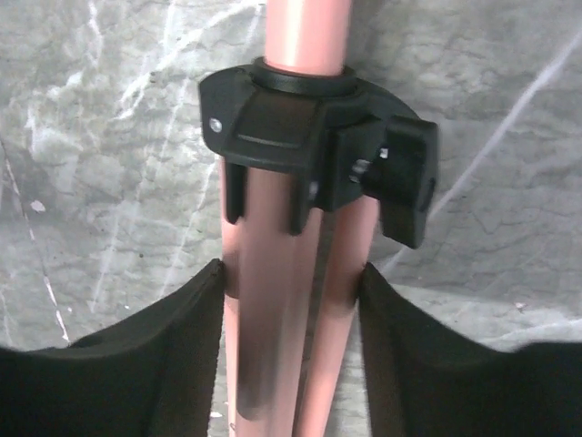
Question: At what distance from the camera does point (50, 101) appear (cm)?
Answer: 14.8 centimetres.

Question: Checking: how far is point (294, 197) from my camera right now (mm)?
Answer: 87 millimetres.

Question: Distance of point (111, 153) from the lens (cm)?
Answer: 15.3 centimetres.

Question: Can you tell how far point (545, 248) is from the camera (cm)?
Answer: 12.9 centimetres.

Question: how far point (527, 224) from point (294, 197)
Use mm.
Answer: 87 millimetres.

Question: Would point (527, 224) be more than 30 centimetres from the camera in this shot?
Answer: Nope.

